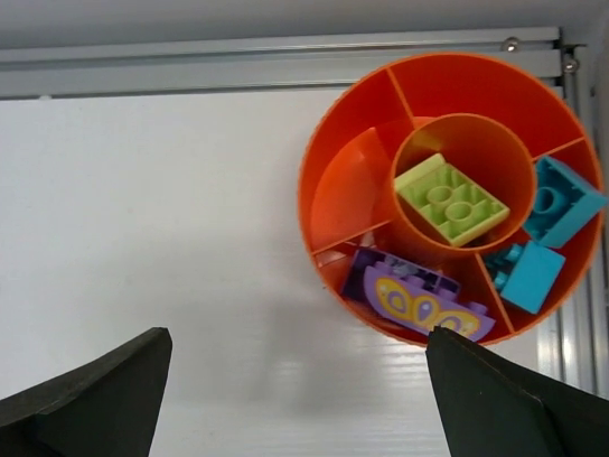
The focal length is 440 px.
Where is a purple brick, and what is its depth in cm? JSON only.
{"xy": [415, 297], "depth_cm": 19.5}
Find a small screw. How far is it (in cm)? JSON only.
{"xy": [512, 45], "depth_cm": 33.6}
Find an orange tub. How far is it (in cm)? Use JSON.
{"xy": [348, 185], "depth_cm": 29.3}
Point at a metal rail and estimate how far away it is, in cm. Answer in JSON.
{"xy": [219, 70], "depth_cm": 33.4}
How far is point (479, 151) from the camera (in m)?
0.214
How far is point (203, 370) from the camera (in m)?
0.304
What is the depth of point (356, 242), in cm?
23.1
